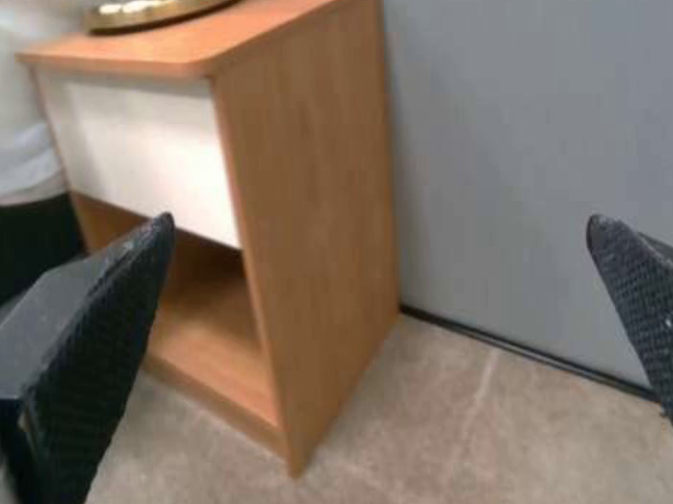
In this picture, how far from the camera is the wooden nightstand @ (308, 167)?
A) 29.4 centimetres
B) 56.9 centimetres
B) 56.9 centimetres
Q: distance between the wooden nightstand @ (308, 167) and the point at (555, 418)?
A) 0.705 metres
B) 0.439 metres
B) 0.439 metres
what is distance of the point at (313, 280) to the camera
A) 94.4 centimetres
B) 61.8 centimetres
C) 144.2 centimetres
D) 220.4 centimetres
B) 61.8 centimetres
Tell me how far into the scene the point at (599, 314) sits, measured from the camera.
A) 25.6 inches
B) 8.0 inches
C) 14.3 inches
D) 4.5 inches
A) 25.6 inches
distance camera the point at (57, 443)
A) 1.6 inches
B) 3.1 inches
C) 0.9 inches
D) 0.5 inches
B) 3.1 inches
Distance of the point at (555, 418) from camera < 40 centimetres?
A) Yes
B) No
B) No
